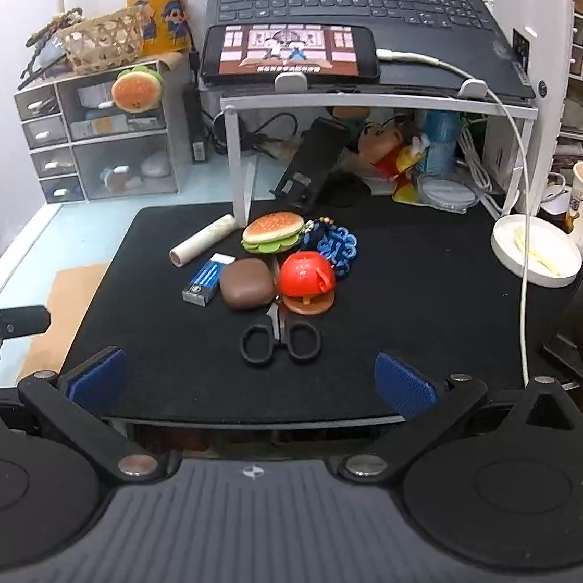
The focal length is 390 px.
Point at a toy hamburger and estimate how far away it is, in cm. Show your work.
Pixel: (274, 233)
Opposite edges: (241, 239), (302, 227)
Size in pixels = √((302 − 241)² + (239 − 227)²) = 62 px
True size ≈ 5.9 cm
Distance = focal length × true size ÷ size in pixels = 390 × 5.9 ÷ 62 = 37.1 cm
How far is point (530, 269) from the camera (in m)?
0.313
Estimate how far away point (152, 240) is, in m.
0.426
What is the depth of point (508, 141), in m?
0.398
